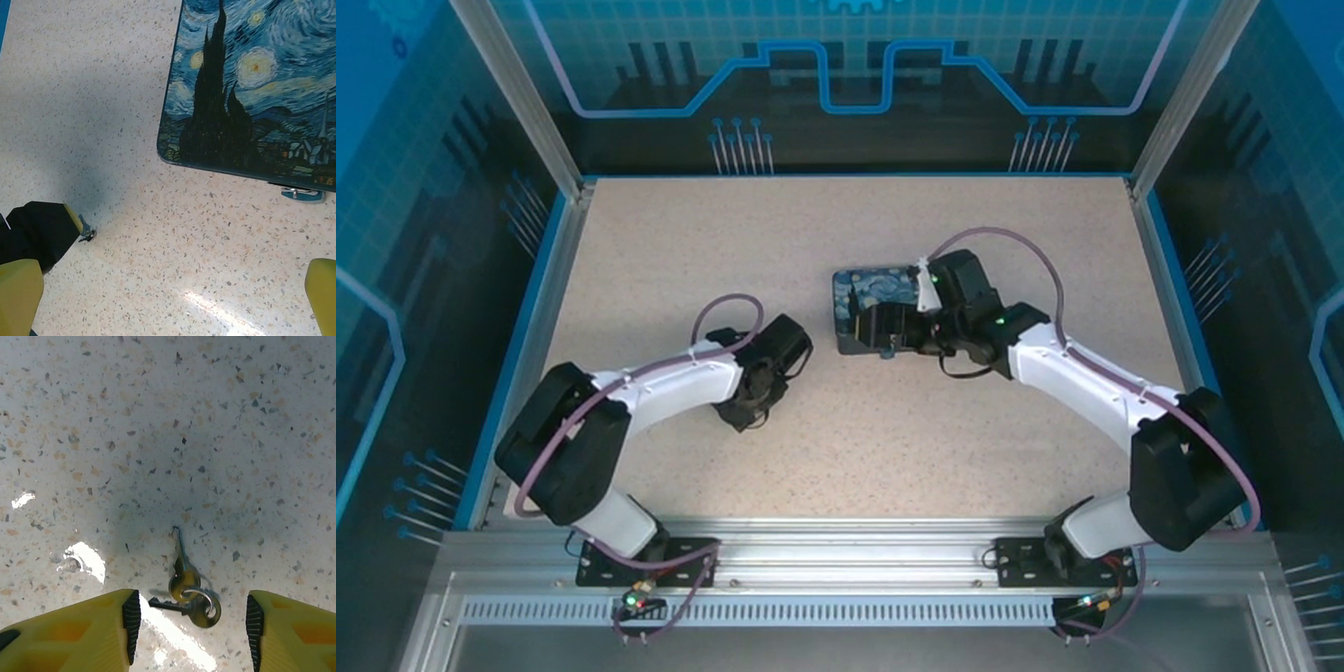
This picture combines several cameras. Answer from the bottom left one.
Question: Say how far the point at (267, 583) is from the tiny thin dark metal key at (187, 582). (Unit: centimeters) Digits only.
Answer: 3.5

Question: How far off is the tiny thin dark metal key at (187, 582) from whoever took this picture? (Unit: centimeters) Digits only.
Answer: 11.1

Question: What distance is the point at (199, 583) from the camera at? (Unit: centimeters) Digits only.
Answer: 11.4

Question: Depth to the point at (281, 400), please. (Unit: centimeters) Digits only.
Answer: 10.1

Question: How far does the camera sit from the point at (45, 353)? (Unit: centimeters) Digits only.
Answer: 10.1

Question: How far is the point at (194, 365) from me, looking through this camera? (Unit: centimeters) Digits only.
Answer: 10.0

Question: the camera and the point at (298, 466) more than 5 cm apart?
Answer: Yep

